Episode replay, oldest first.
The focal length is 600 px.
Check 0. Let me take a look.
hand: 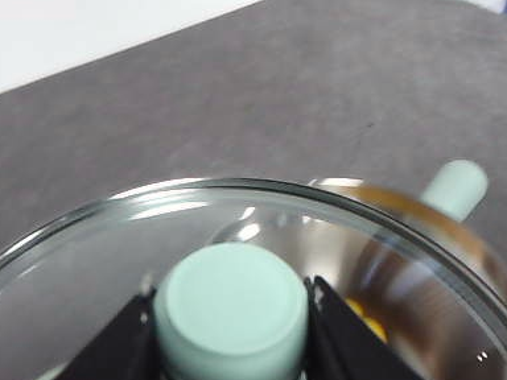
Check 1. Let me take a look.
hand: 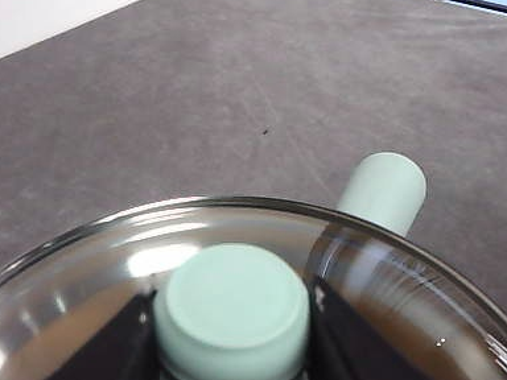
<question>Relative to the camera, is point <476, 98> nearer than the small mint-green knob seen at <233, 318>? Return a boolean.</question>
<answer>False</answer>
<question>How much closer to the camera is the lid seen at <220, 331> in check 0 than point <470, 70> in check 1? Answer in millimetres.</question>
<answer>483 mm</answer>
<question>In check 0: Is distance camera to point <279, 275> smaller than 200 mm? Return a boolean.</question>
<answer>True</answer>
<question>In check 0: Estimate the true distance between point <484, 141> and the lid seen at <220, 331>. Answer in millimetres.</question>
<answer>582 mm</answer>
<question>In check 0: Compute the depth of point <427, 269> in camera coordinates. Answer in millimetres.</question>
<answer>167 mm</answer>
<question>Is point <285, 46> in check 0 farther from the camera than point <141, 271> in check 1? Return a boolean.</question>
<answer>True</answer>
